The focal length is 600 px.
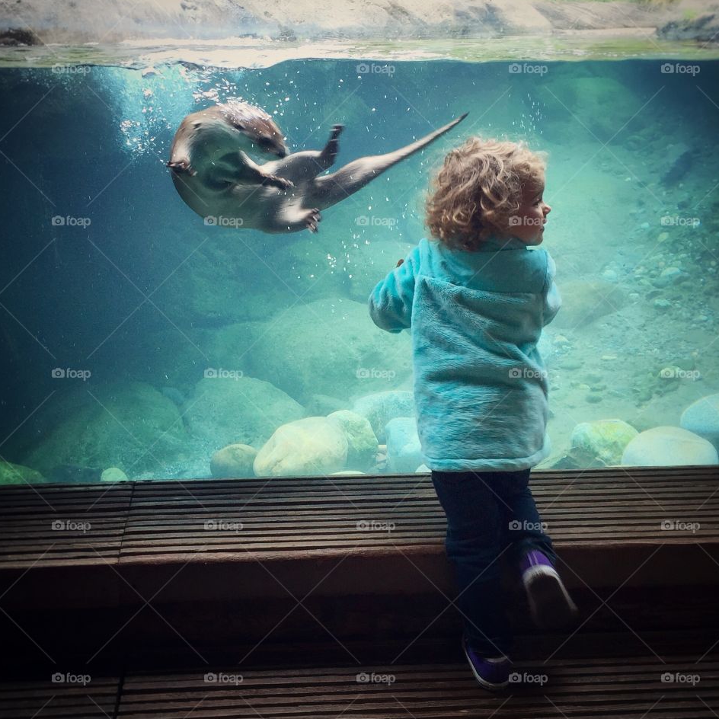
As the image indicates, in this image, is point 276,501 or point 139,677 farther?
point 276,501

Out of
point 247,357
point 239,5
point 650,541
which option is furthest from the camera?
point 247,357

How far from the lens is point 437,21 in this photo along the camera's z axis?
13.5 feet

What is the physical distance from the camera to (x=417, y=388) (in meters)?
1.86

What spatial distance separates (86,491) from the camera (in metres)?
2.26

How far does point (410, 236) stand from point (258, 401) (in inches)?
113

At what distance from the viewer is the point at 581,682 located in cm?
171

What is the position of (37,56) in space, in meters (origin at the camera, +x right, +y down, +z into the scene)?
(-2.35, -2.21, 4.36)

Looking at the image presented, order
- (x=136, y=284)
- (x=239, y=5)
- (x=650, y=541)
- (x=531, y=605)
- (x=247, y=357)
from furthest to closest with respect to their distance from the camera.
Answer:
(x=136, y=284), (x=247, y=357), (x=239, y=5), (x=650, y=541), (x=531, y=605)

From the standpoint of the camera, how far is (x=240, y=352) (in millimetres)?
7062

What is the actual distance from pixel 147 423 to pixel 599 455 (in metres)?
3.93

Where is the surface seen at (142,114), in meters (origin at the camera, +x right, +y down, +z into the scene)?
(-1.94, -2.19, 5.34)

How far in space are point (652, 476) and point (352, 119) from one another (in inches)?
230

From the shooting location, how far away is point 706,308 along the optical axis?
585 cm

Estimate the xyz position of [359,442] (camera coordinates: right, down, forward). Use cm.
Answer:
(0, 64, 462)

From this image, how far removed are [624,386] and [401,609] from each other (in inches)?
170

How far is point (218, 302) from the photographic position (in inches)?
283

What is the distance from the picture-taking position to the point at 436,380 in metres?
1.82

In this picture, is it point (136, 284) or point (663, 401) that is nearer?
point (663, 401)

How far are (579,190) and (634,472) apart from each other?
5147 millimetres

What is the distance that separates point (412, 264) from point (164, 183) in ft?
18.4

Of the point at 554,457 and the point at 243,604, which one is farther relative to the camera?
the point at 554,457

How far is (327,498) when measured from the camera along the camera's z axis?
2.19m
